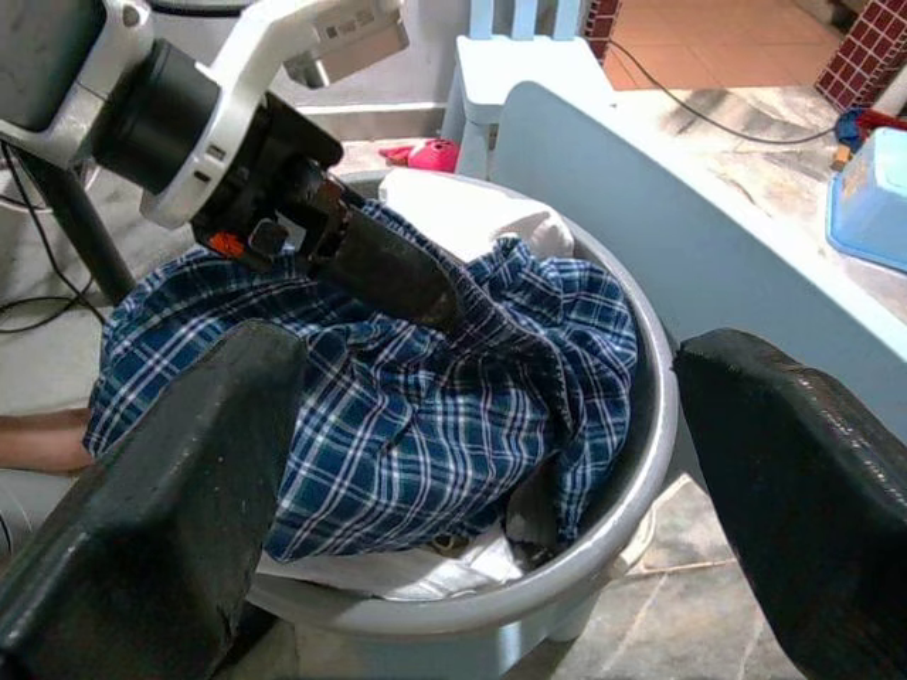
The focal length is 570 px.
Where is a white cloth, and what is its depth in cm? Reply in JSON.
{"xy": [464, 216], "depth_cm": 37.2}
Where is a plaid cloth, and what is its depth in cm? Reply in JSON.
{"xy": [423, 424], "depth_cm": 28.5}
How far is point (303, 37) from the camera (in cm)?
19.2
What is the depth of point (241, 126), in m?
0.186
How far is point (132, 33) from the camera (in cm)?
16.6
